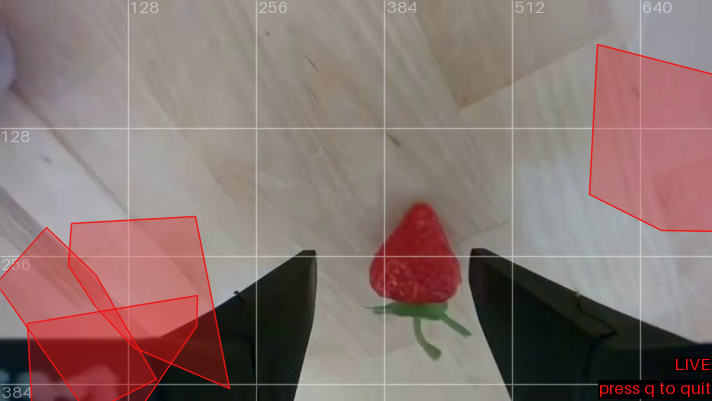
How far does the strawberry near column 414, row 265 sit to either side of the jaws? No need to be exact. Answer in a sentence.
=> The arm's lateral step to align the jaws with the strawberry near column 414, row 265 is 0.01 metres to the right.
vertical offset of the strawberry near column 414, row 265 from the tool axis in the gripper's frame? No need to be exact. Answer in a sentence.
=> The up/down offset of the strawberry near column 414, row 265 from the tool axis, in the gripper's frame, is 0.01 metres down.
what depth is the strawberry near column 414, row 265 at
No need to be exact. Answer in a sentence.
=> The distance from the camera to the strawberry near column 414, row 265 is 0.13 metres.
